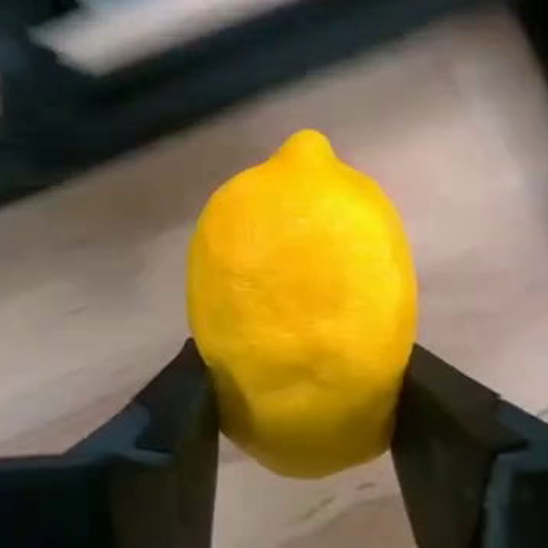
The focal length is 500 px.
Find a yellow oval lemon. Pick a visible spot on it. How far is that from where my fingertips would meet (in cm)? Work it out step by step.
Where the fingertips would meet: pixel (314, 360), depth ≈ 10.9 cm
Yellow oval lemon: pixel (302, 305), depth ≈ 8.2 cm
Forward = object depth - fingertip depth = 8.2 - 10.9 = -2.7 cm
Right of the fingertips ≈ -0.5 cm
Down from the fingertips ≈ -1.4 cm
Total distance = √(forward² + right² + down²) = √((-2.7)² + (-0.5)² + (-1.4)²) = 3.1 cm
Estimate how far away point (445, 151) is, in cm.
14.9
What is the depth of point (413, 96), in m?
0.149
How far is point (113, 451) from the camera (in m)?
0.060
